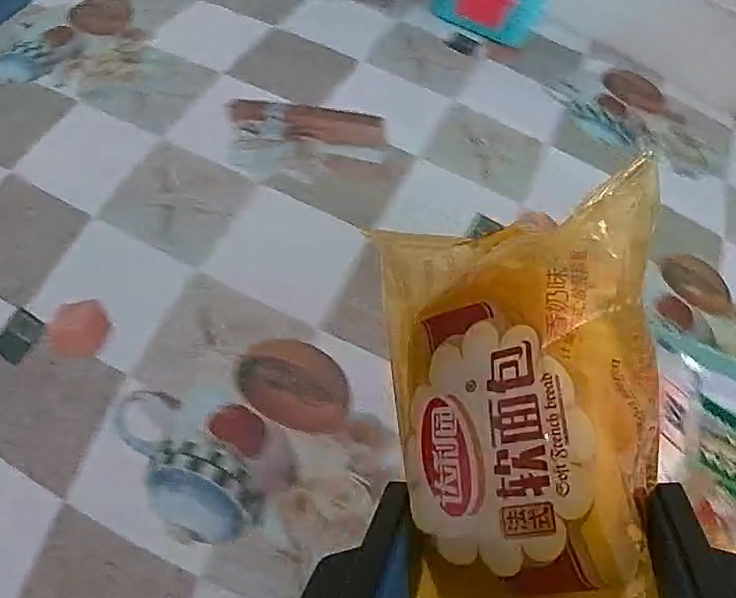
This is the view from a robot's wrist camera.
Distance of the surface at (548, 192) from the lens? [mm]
363 mm
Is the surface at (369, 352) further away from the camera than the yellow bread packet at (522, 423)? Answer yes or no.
yes
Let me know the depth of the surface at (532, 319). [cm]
10.0 cm
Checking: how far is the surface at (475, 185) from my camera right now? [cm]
35.6 cm
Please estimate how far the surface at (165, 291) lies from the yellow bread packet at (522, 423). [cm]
23.1 cm
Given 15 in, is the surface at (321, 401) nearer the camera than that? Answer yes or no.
yes
